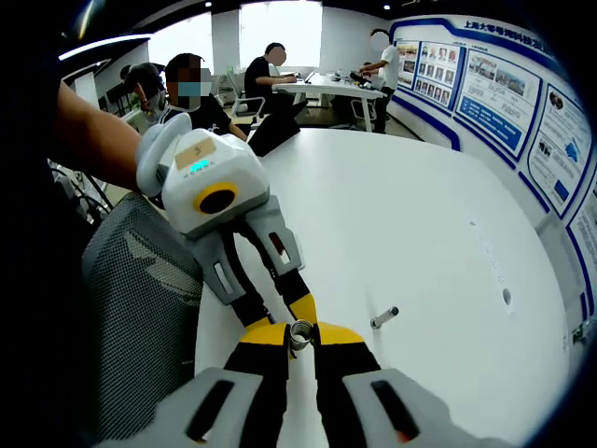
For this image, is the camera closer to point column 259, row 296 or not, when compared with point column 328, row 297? Yes
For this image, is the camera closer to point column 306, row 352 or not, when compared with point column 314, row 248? Yes
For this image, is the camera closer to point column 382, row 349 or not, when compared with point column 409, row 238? Yes
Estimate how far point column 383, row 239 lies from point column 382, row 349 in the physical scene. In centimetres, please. The distance is about 18.8 centimetres.
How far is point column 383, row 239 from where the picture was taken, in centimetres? Somewhere near 32.8 centimetres.
